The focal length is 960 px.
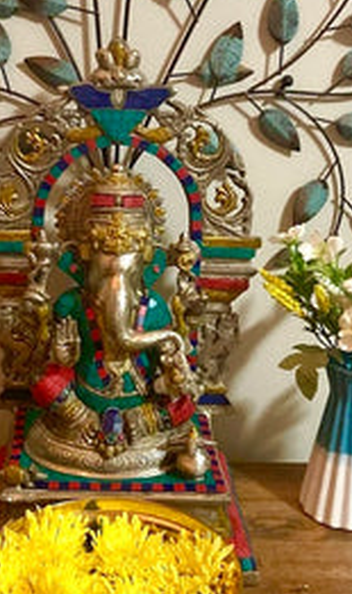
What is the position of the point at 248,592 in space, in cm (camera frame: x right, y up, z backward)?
(8, -32, -107)

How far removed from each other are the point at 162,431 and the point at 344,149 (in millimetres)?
441

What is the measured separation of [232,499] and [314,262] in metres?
0.30

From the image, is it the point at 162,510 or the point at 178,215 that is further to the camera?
the point at 178,215

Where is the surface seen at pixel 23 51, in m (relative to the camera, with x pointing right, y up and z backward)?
(-0.19, 0.31, -1.20)

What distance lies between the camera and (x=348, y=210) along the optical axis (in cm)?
130

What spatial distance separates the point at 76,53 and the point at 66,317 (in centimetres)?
34

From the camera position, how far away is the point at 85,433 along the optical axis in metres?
1.14

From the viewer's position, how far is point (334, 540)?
1.17 meters

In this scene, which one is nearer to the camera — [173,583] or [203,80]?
[173,583]

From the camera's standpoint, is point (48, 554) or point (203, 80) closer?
point (48, 554)

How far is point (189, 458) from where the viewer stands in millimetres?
1131

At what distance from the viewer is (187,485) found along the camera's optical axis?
44.5 inches

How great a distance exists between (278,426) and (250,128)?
434 millimetres

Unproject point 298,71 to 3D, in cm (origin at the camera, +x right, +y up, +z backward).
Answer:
(16, 29, -123)

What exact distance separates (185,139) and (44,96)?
0.65ft

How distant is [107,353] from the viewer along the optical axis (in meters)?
1.12

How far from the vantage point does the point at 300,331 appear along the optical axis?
1.35 meters

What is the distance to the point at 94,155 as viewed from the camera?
3.95 ft

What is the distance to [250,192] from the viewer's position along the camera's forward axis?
1206mm

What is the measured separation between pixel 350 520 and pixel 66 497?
1.13ft
